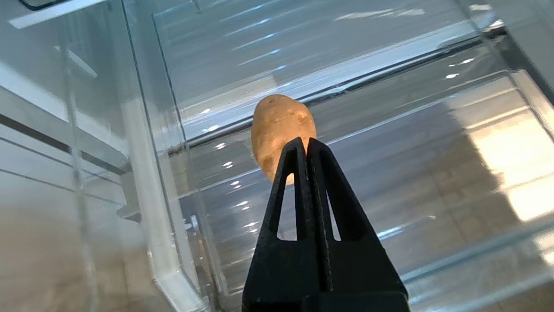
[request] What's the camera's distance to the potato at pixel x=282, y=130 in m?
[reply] 0.270
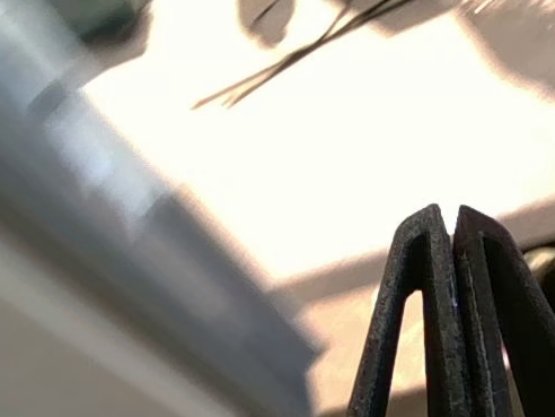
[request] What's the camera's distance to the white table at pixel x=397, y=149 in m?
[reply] 0.576
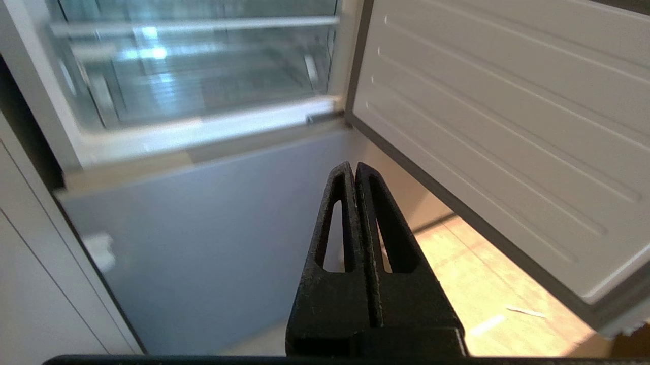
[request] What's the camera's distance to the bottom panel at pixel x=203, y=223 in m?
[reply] 0.690
